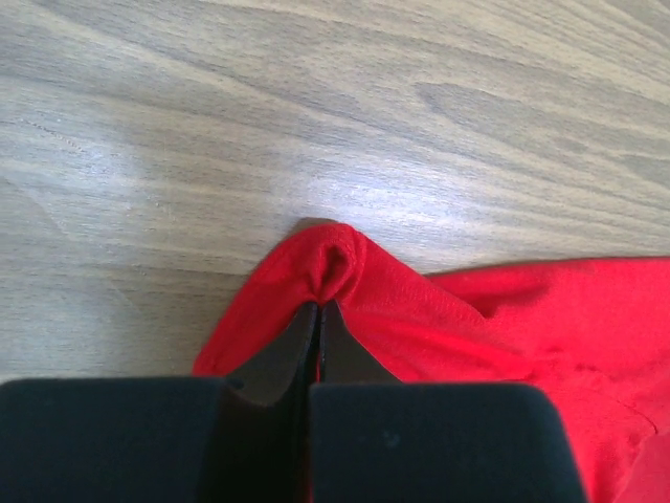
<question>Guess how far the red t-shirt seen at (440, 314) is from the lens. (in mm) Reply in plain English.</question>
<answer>It's about 168 mm away.</answer>
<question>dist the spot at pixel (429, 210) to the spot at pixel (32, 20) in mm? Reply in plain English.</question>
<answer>Roughly 136 mm in a straight line.</answer>
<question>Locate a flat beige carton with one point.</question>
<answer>No flat beige carton in view, so I can't say.</answer>
